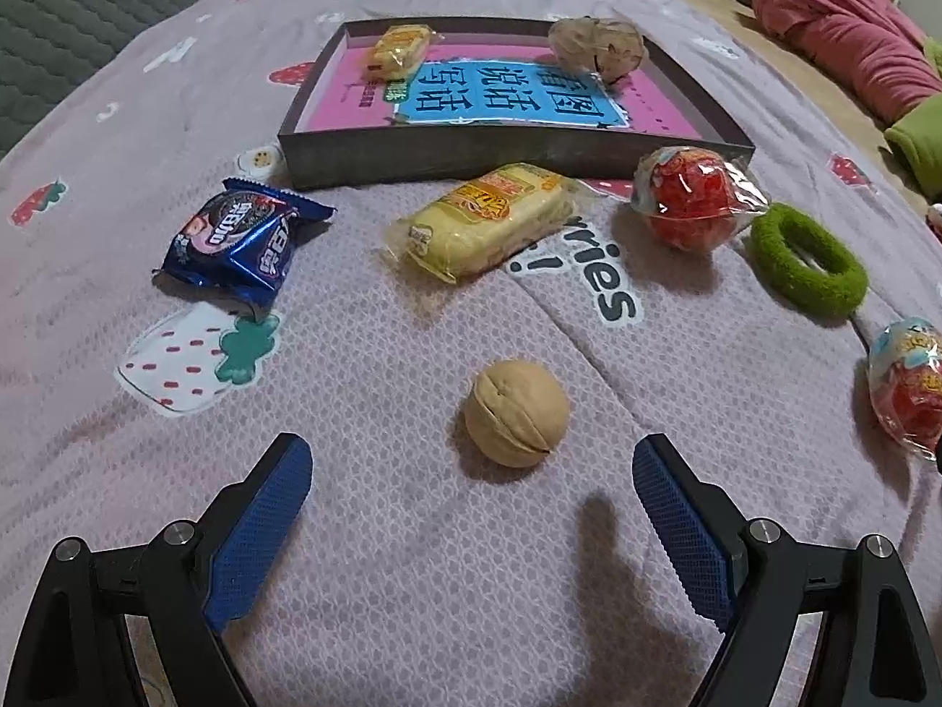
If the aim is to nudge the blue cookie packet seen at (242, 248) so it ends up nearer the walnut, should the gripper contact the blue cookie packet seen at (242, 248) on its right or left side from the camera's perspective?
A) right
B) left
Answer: B
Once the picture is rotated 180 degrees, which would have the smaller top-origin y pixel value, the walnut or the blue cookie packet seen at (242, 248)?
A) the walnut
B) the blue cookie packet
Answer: A
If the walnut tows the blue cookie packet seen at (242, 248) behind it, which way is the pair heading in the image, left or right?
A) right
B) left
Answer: A
